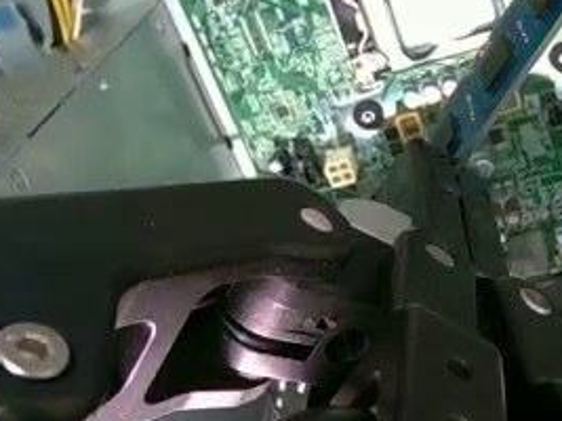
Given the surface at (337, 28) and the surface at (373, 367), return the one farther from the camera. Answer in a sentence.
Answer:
I think the surface at (337, 28).
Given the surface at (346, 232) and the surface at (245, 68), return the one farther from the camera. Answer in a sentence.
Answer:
I think the surface at (245, 68).
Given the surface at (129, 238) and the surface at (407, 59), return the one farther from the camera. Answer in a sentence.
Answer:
I think the surface at (407, 59).
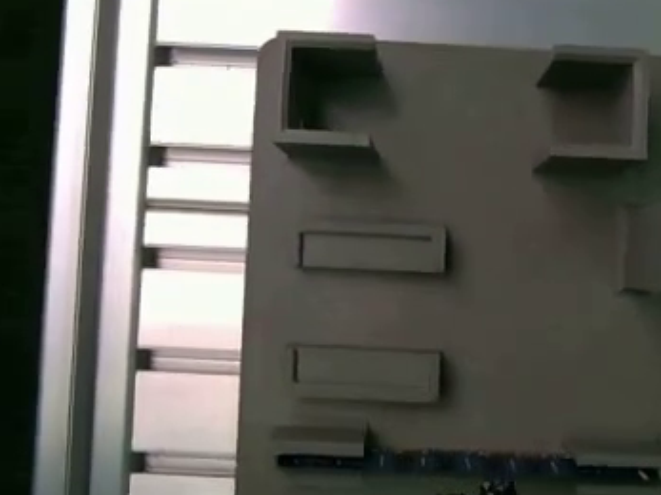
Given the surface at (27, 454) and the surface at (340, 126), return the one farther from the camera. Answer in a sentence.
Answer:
I think the surface at (27, 454).
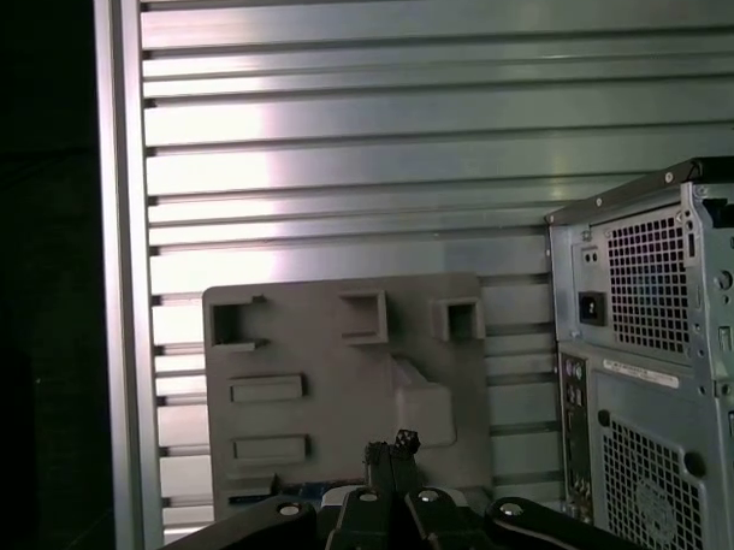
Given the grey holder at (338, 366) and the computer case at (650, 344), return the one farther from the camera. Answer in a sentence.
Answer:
I think the grey holder.
